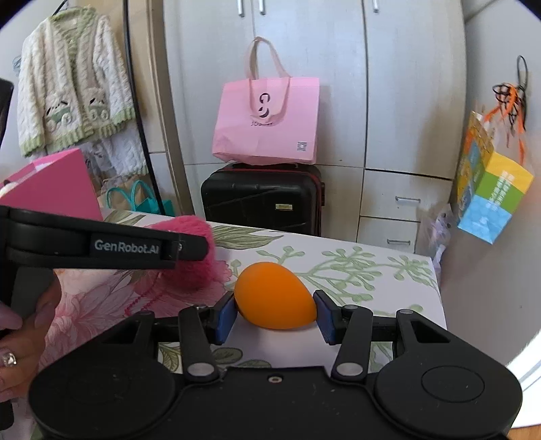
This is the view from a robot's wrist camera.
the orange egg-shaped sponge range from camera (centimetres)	13.1
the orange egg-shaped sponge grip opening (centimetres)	4.3
